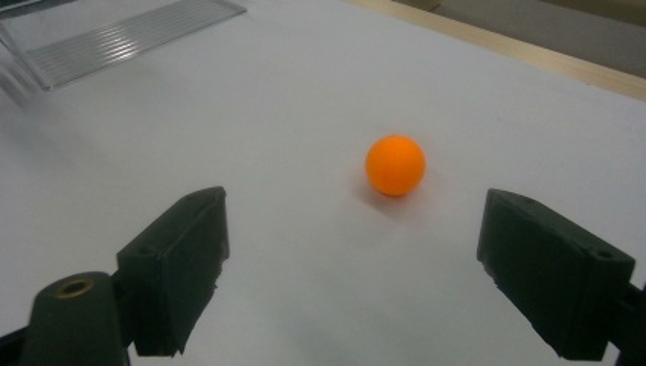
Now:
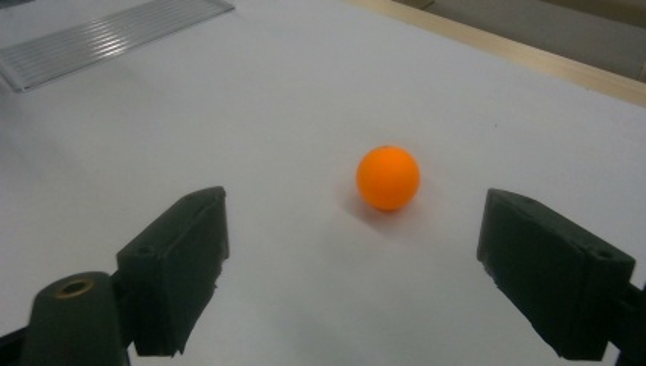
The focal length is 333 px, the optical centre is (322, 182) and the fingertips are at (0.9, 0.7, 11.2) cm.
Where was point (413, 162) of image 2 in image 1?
[419, 150]
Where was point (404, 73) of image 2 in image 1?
[410, 71]
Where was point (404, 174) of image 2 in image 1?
[410, 162]
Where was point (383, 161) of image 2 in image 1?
[391, 150]
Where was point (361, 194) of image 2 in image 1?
[370, 181]
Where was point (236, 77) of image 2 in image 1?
[249, 75]
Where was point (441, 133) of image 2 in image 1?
[446, 126]
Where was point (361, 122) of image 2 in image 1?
[369, 116]
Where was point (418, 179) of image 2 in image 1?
[423, 167]
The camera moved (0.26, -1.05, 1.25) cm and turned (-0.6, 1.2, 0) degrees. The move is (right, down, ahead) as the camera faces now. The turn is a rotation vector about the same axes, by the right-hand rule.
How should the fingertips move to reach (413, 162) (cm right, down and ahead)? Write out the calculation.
Match in image 1: (419, 150)
Lens distortion: small
With the camera's turn undone = (419, 150) rotated by (0.6, -1.2, 0) degrees = (412, 147)
Parallax in y = 147 - 162 = -15 px
Pixels from centre = 147 - 182 = -35 px
Depth = (focal length * move down - pixels from centre * move ahead) / parallax = (333 * (-1.05) - (-35) * 1.25) / (-15) = (-349.65 - (-43.75)) / (-15) = -305.9 / (-15) = 20.4 cm
Right of the camera = (x - centre x) * depth / focal length = (413 - 322) * 20.4 / 333 = 5.6 cm
Down from the camera = (y - centre y) * depth / focal length = (162 - 182) * 20.4 / 333 = -1.2 cm
Offset = (right, down, depth) - fingertips = (5.6, -1.2, 20.4) - (0.9, 0.7, 11.2) = (4.7, -1.9, 9.2) cm
Would the fingertips close on that exact spot? no
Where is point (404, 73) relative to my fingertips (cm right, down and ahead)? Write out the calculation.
Match in image 1: (410, 71)
Lens distortion: small
With the camera's turn undone = (410, 71) rotated by (0.6, -1.2, 0) degrees = (403, 68)
Parallax in y = 68 - 73 = -5 px, too small to triangulate
Depth ~ 33.2 cm
Right of the camera = (x - centre x) * depth / focal length = (404 - 322) * 33.2 / 333 = 8.2 cm
Down from the camera = (y - centre y) * depth / focal length = (73 - 182) * 33.2 / 333 = -10.9 cm
Offset = (right, down, depth) - fingertips = (8.2, -10.9, 33.2) - (0.9, 0.7, 11.2) = (7.3, -11.6, 22.0) cm
Would the fingertips close on that exact spot? no
